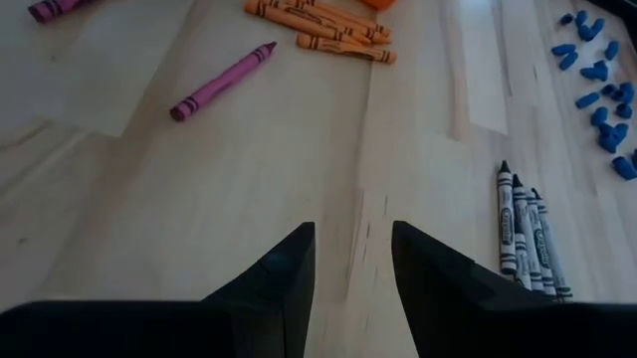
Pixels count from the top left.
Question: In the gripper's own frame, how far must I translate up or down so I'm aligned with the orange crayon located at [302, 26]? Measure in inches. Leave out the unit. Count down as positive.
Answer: -3.1

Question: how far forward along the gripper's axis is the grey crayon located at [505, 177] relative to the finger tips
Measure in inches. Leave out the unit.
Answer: 5.4

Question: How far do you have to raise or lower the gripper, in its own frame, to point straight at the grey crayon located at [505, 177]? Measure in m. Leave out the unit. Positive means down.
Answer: +0.030

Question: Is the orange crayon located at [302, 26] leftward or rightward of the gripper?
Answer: left

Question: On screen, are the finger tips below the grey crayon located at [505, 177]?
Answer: yes

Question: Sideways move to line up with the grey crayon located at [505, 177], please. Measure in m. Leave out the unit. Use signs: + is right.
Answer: +0.130

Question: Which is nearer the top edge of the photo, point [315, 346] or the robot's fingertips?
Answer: the robot's fingertips

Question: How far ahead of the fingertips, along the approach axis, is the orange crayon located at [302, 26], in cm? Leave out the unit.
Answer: 17.3

